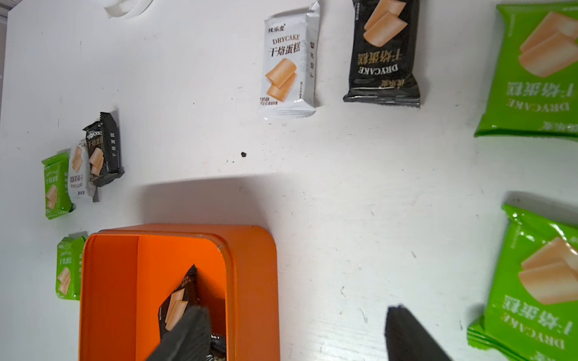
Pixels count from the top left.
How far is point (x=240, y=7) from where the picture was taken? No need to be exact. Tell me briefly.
I'd estimate 28 cm.
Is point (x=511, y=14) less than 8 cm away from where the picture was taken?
Nope.
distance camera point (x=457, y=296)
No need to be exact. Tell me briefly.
19 cm.
